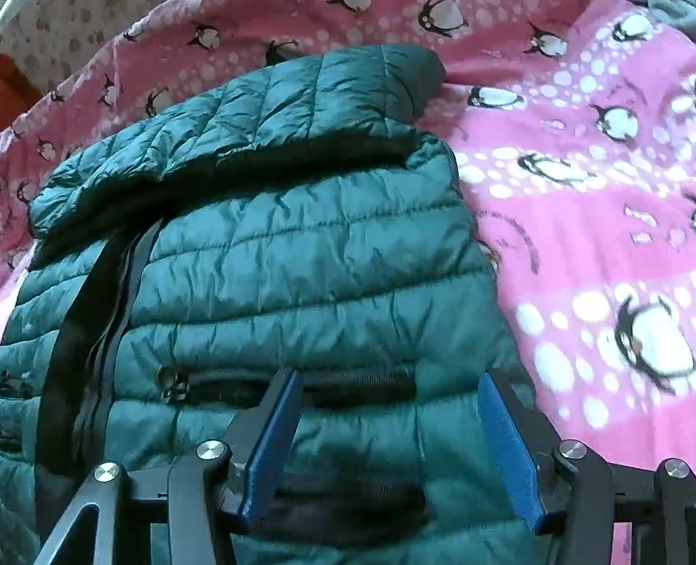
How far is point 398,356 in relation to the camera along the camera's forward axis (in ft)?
0.467

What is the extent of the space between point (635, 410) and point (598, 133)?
23.5cm

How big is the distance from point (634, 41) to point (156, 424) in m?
0.454

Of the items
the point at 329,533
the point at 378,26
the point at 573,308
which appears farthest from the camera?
the point at 378,26

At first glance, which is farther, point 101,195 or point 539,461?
point 101,195

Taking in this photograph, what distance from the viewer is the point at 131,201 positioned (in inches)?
10.16

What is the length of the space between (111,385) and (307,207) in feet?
0.490

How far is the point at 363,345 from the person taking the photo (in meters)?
0.149

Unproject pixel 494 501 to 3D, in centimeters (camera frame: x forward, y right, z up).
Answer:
(10.1, 4.6, -7.2)

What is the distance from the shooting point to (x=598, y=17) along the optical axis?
0.253m

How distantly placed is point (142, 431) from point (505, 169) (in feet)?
0.870

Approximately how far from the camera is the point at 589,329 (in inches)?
5.71

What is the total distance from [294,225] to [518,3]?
35.7 centimetres

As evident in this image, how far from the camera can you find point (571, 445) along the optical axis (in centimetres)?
7.0

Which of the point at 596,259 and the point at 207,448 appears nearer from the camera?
the point at 207,448

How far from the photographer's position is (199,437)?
0.146m

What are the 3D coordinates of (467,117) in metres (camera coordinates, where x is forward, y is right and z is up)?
(0.295, 0.103, 0.146)

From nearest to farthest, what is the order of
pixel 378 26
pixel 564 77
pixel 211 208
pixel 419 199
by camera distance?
pixel 419 199 < pixel 211 208 < pixel 564 77 < pixel 378 26

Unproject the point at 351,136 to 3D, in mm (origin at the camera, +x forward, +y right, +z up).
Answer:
(217, 1, 89)

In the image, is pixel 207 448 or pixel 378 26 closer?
pixel 207 448

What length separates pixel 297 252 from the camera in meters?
0.185

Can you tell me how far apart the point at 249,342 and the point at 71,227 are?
256 mm

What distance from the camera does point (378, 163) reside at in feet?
0.720
